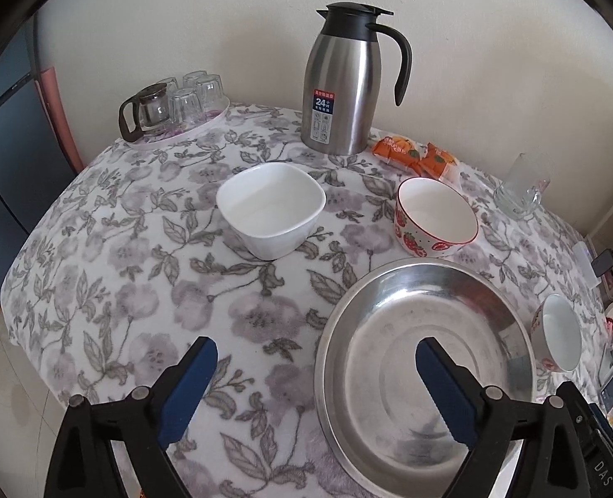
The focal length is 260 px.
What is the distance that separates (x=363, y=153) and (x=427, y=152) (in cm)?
11.8

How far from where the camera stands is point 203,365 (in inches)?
3.62

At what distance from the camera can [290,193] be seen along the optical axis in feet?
1.040

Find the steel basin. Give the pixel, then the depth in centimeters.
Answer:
(385, 371), 19.9 centimeters

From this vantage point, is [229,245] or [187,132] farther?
[187,132]

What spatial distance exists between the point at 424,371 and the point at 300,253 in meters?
0.219

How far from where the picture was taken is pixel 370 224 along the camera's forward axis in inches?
13.08

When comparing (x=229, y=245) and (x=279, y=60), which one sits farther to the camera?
(x=279, y=60)

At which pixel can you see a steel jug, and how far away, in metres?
[345,83], 0.323 metres

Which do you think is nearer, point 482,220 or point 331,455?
point 331,455

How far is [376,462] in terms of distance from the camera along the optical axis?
0.144 metres

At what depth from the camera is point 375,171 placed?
404mm

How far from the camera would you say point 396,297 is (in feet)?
0.797

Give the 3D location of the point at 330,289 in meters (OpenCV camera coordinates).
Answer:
(0.026, 0.043, 0.274)

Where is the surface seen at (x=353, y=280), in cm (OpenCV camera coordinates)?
(5.2, 3.5, 28.1)

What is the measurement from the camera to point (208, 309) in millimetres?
252

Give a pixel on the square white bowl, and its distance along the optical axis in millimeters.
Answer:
(272, 210), 327 millimeters

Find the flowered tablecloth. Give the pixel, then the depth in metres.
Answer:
(121, 274), 0.267 metres

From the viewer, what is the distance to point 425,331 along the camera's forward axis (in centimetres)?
22.2

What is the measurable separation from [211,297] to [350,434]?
0.634 feet

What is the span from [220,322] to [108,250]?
0.707 ft
